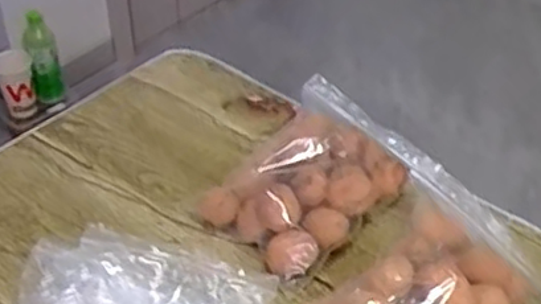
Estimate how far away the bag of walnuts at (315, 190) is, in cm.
64.0
